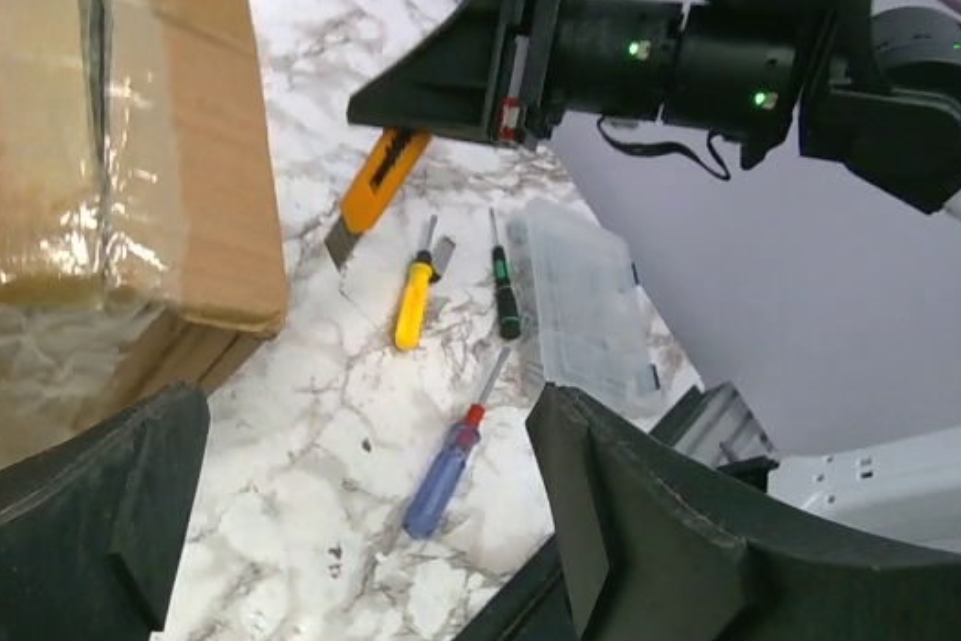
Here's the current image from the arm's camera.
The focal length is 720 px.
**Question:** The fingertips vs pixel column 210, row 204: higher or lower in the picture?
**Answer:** lower

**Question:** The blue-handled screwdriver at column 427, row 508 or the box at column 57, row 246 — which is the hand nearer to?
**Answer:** box

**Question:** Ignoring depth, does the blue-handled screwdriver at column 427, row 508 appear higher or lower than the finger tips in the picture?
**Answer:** lower

